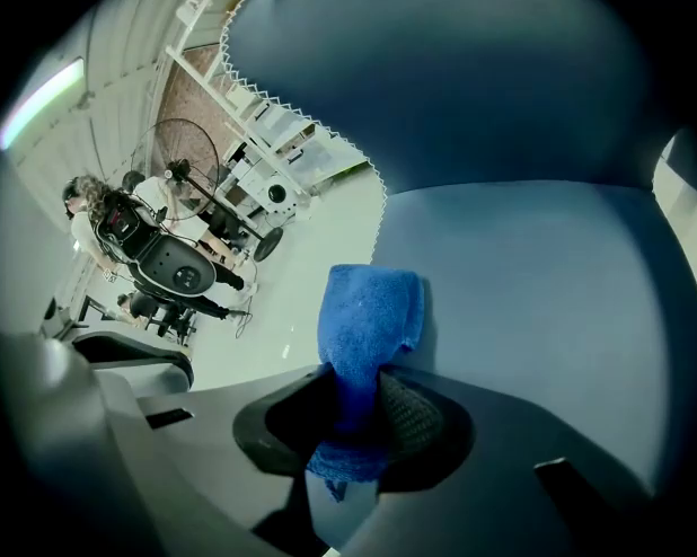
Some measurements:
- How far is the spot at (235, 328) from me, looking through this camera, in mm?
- The spot at (235, 328) has a depth from the camera of 1258 mm.
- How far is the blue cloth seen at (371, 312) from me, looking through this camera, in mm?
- The blue cloth seen at (371, 312) has a depth from the camera of 108 mm.
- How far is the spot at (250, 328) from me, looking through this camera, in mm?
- The spot at (250, 328) has a depth from the camera of 1130 mm.
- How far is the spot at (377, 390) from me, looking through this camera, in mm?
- The spot at (377, 390) has a depth from the camera of 98 mm.
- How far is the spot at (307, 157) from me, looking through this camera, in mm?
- The spot at (307, 157) has a depth from the camera of 1190 mm.
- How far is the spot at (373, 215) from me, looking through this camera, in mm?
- The spot at (373, 215) has a depth from the camera of 1006 mm.
